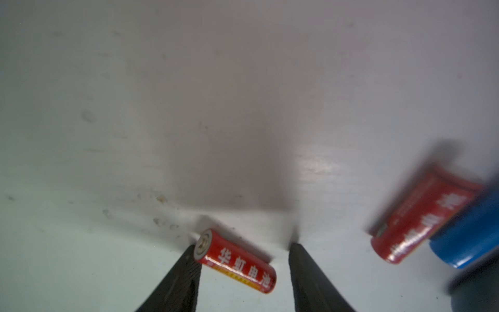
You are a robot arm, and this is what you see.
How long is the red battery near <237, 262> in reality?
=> about 0.049 m
